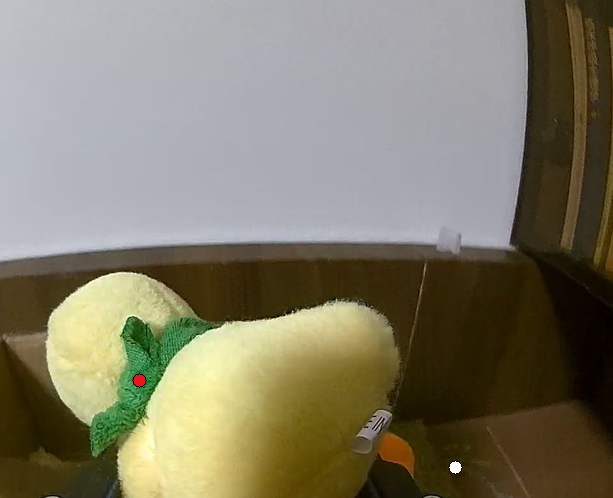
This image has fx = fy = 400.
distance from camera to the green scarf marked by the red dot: 9 cm
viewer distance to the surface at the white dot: 36 cm
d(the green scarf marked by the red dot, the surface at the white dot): 40 cm
